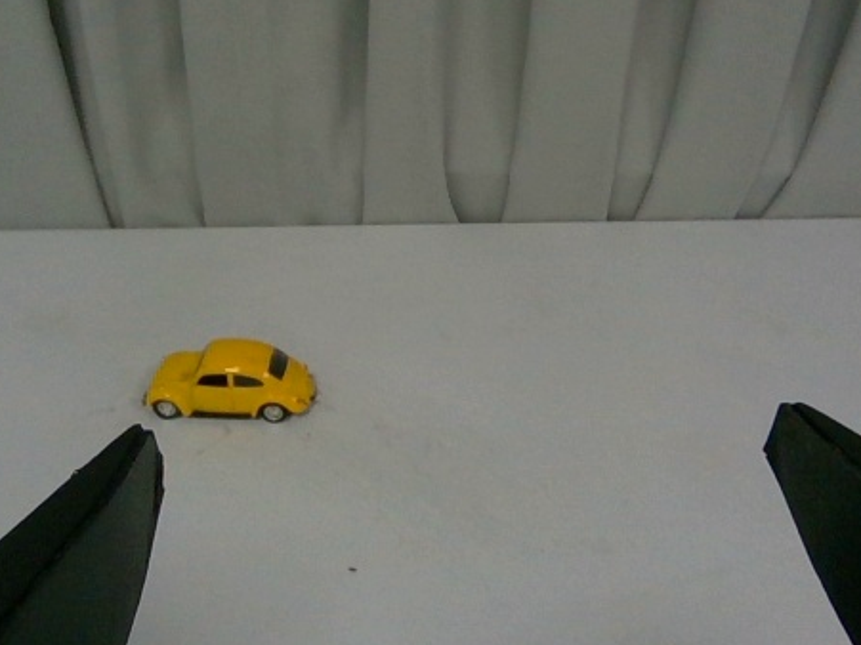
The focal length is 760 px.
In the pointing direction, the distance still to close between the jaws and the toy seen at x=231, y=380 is 0.273 m.
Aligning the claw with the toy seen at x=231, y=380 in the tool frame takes 0.090 m to the left and 0.213 m down.
